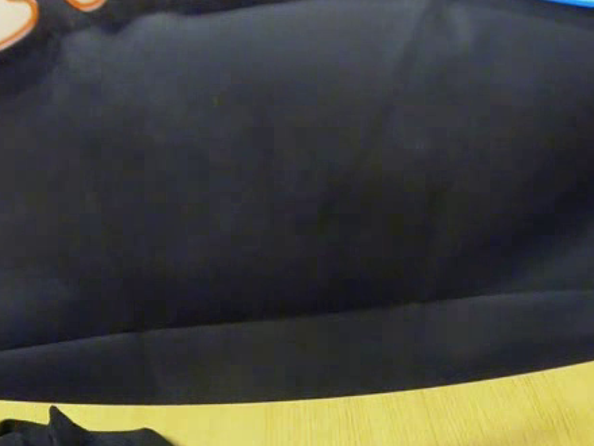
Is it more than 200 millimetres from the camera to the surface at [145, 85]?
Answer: Yes
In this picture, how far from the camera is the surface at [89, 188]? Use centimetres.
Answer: 37.4 centimetres
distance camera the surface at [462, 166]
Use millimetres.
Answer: 391 millimetres
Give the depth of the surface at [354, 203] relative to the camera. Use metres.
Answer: 0.401 metres
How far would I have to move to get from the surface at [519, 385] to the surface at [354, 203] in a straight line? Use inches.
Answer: 8.9 inches
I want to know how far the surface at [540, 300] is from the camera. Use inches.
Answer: 19.1 inches
